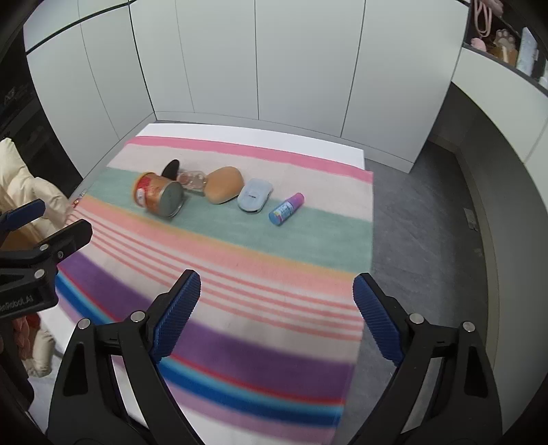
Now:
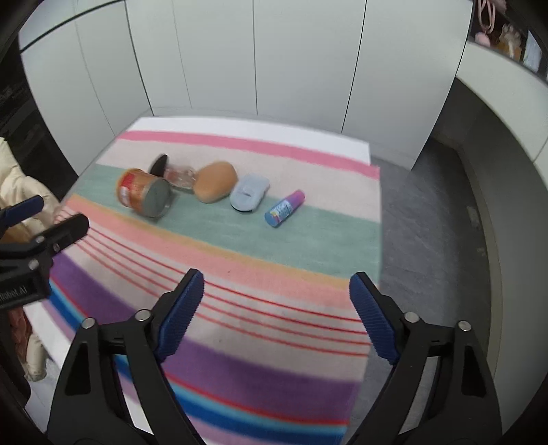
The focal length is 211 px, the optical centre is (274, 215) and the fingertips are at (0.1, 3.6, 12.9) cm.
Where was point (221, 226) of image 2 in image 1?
[229, 225]
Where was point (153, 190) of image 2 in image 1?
[168, 192]
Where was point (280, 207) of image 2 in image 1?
[282, 207]
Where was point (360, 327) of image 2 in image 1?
[355, 314]
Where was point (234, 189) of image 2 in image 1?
[241, 191]
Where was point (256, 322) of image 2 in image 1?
[260, 308]
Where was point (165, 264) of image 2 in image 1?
[178, 259]
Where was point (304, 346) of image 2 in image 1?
[303, 330]
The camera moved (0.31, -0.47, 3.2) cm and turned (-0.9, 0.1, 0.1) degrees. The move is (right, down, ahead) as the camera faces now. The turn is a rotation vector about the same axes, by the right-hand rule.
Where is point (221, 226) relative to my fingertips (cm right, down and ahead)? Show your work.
Match in image 1: (229, 225)
Lens distortion: small
Without the rotation = (229, 225) rotated by (0.9, -0.1, -0.1) degrees = (229, 222)
Shift in x = 229 − 221 = 8 px, too small to triangulate
Depth by eye ≈ 25.0 cm
Right of the camera ≈ -6.4 cm
Down from the camera ≈ 1.4 cm
From the fingertips = (right, down, depth) − fingertips = (-6.4, 1.4, 25.0) − (0.1, 3.6, 12.9) = (-6.5, -2.2, 12.1) cm
Between the fingers? no
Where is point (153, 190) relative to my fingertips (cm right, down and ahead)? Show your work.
Match in image 1: (168, 192)
Lens distortion: too large to triangulate
Depth by eye ≈ 22.7 cm
Right of the camera ≈ -14.8 cm
Down from the camera ≈ -3.0 cm
From the fingertips = (right, down, depth) − fingertips = (-14.8, -3.0, 22.7) − (0.1, 3.6, 12.9) = (-14.9, -6.6, 9.8) cm
Between the fingers? no
